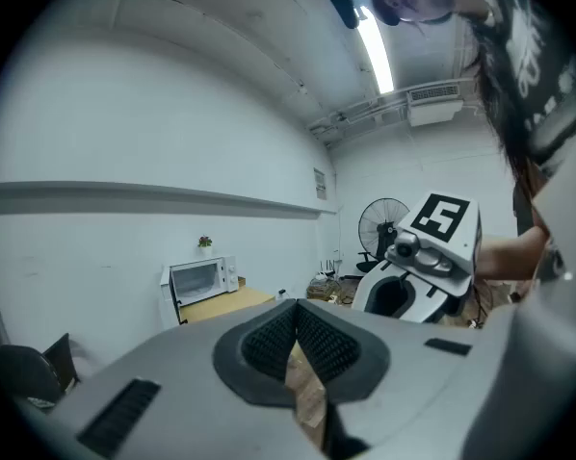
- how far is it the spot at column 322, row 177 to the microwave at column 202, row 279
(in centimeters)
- around 256.1 centimeters
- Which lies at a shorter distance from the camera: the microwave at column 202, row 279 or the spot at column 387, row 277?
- the spot at column 387, row 277
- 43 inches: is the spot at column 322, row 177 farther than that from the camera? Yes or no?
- yes
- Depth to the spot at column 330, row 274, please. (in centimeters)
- around 222.4 centimeters
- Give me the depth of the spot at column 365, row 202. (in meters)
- around 2.706 meters
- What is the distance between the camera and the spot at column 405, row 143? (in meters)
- around 2.120 meters
